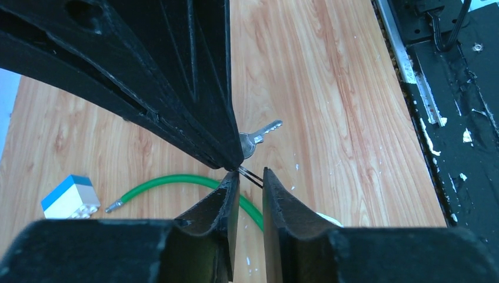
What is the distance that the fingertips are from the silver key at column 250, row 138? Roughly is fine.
1 in.

